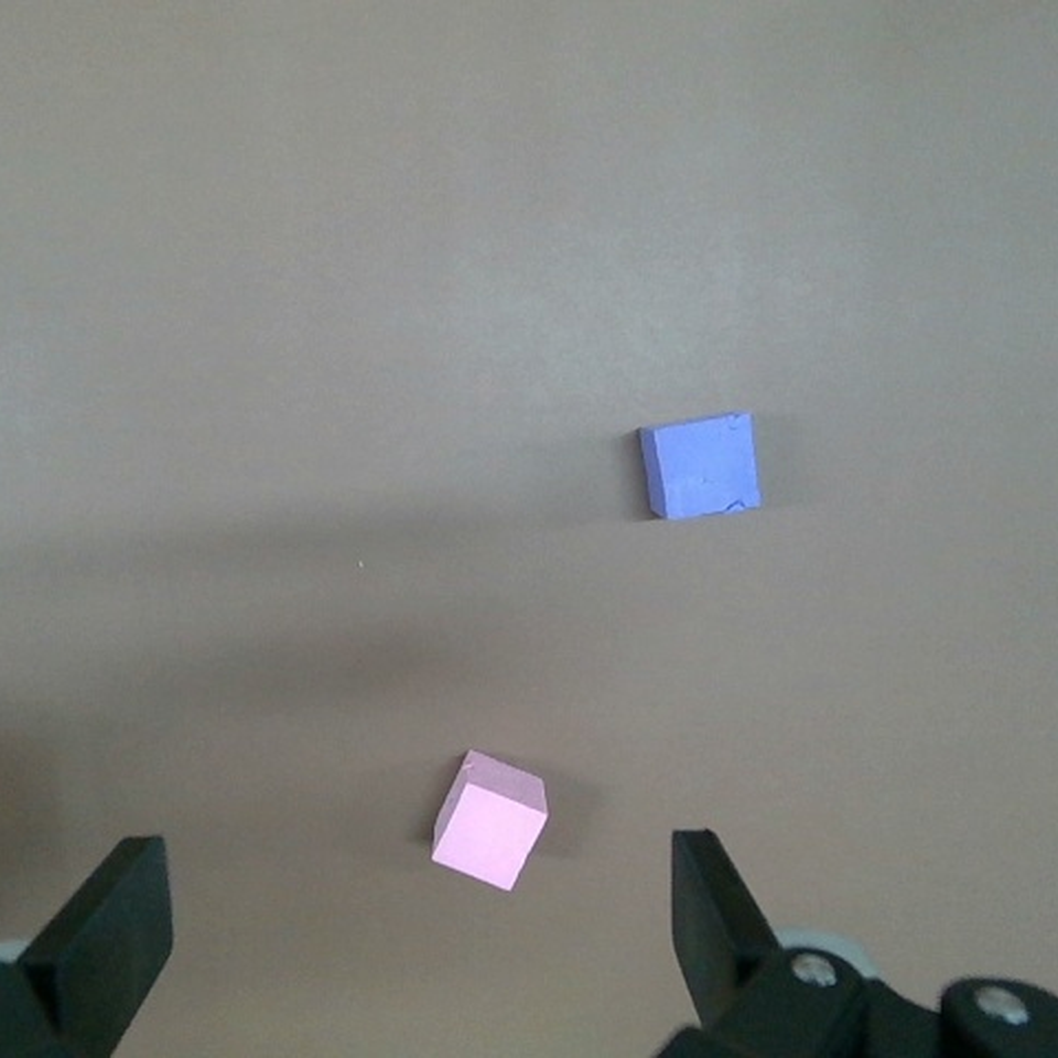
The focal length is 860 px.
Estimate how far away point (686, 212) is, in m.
0.571
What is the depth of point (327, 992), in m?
0.654
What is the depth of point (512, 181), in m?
0.570
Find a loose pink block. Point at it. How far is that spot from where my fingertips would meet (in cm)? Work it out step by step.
Where the fingertips would meet: pixel (422, 843), depth: about 16.4 cm
Loose pink block: pixel (490, 821), depth: about 56.9 cm
Forward = object depth - fingertip depth = 56.9 - 16.4 = 40.5 cm
Right of the fingertips: about 1.8 cm
Down from the fingertips: about 13.3 cm
Total distance = sqrt(forward^2 + right^2 + down^2) = sqrt(40.5^2 + 1.8^2 + 13.3^2) = 42.7 cm
